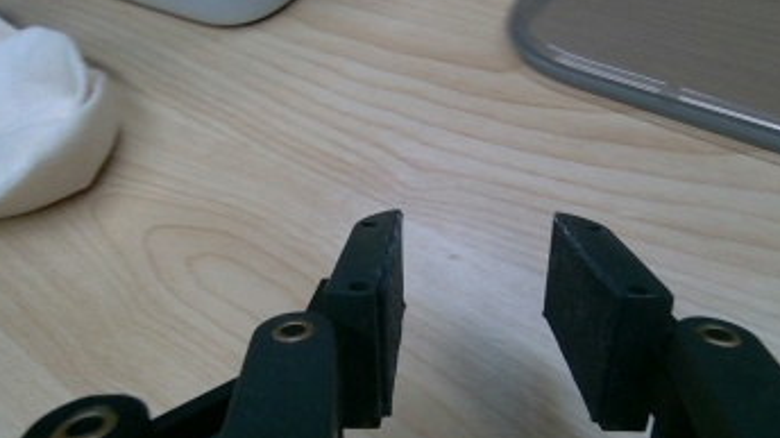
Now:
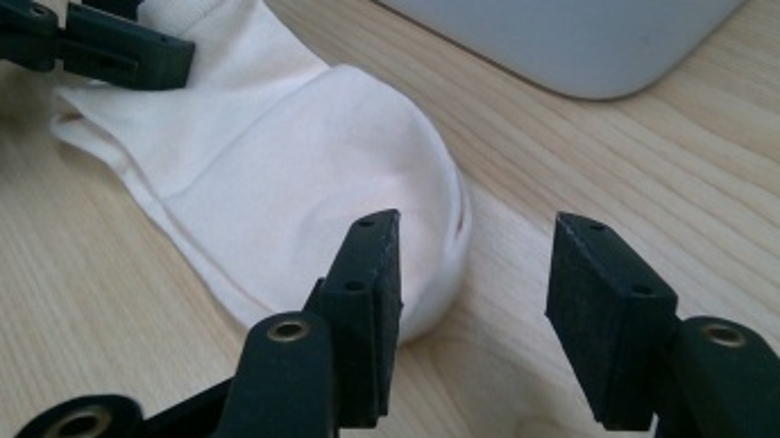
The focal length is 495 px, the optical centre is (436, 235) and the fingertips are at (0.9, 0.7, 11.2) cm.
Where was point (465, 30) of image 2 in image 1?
out of view
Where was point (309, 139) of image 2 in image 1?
out of view
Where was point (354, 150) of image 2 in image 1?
[35, 85]
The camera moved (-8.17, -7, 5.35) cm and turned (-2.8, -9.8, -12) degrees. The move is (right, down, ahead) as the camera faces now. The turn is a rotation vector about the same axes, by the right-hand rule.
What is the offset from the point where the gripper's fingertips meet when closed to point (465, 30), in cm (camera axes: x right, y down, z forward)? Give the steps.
In image 1: out of view, so can't triangulate
Depth: about 18.4 cm
Right of the camera = (x - centre x) * depth / focal length = (465 - 436) * 18.4 / 495 = 1.1 cm
Down from the camera = (y - centre y) * depth / focal length = (30 - 235) * 18.4 / 495 = -7.6 cm
From the fingertips = (right, down, depth) - fingertips = (1.1, -7.6, 18.4) - (0.9, 0.7, 11.2) = (0.2, -8.3, 7.2) cm
Is that point where the fingertips would close? no
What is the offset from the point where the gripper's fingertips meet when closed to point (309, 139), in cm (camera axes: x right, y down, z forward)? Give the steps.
In image 1: out of view, so can't triangulate
Depth: about 16.0 cm
Right of the camera = (x - centre x) * depth / focal length = (309 - 436) * 16.0 / 495 = -4.1 cm
Down from the camera = (y - centre y) * depth / focal length = (139 - 235) * 16.0 / 495 = -3.1 cm
From the fingertips = (right, down, depth) - fingertips = (-4.1, -3.1, 16.0) - (0.9, 0.7, 11.2) = (-5.0, -3.8, 4.8) cm
Is that point where the fingertips would close? no
